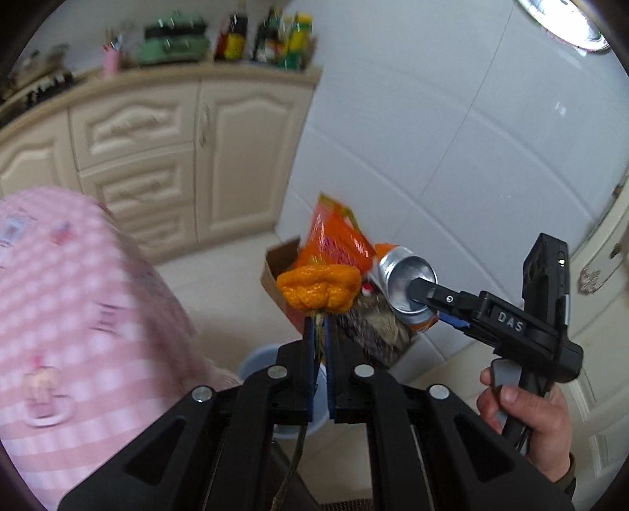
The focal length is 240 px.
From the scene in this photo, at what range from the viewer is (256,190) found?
0.94m

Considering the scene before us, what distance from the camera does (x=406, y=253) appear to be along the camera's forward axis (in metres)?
0.18

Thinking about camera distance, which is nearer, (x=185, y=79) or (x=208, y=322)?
(x=185, y=79)

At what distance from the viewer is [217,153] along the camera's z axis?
705 millimetres

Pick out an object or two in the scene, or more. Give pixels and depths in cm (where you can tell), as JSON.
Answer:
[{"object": "pink checked cloth", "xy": [78, 314]}, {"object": "light-blue bin", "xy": [255, 365]}, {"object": "can", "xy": [398, 282], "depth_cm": 18.3}]

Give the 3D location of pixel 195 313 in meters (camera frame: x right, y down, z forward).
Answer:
(-0.466, 0.193, 0.832)

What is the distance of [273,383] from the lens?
0.07m

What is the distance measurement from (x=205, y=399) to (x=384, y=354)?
25.13 inches

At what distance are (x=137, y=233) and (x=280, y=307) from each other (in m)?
0.63

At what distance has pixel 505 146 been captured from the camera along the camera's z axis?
359 mm

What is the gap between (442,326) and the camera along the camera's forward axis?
0.65m

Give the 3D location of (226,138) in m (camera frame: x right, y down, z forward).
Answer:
(-0.299, -0.409, 0.682)

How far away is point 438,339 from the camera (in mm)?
668

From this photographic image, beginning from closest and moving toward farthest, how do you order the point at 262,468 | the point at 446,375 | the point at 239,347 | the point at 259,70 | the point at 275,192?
1. the point at 262,468
2. the point at 259,70
3. the point at 446,375
4. the point at 239,347
5. the point at 275,192

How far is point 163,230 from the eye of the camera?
0.78 meters

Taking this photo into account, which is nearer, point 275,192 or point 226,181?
point 226,181

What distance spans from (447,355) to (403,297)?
644 mm

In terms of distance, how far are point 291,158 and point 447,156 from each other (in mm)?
628
